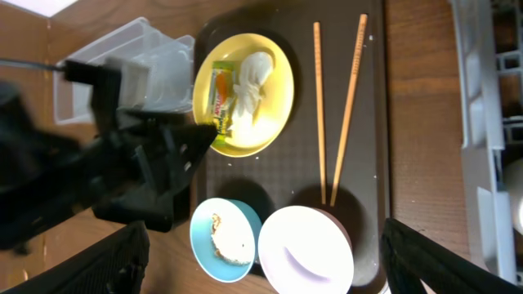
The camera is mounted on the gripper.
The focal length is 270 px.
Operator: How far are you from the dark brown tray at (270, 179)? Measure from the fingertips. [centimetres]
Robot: Around 29.5 cm, I'd say.
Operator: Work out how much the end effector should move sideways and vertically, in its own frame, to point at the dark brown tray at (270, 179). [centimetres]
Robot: The gripper should go 1.4 cm right and 13.5 cm down.
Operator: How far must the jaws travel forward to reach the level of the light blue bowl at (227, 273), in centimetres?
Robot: 21.0 cm along the approach axis.
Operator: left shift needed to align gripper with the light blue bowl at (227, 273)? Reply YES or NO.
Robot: YES.
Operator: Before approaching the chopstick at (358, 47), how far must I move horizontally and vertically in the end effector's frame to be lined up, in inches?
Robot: To line the gripper up with the chopstick at (358, 47) in its own frame, it should move 4.7 in right and 1.8 in up.
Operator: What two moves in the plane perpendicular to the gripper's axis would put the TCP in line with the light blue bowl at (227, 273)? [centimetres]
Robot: You'd move 4.9 cm left and 26.8 cm down.
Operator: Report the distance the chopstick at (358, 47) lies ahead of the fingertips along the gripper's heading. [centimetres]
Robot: Approximately 27.1 cm.
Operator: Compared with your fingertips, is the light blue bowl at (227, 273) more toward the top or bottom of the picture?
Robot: The light blue bowl at (227, 273) is nearer the bottom of the picture than the fingertips.
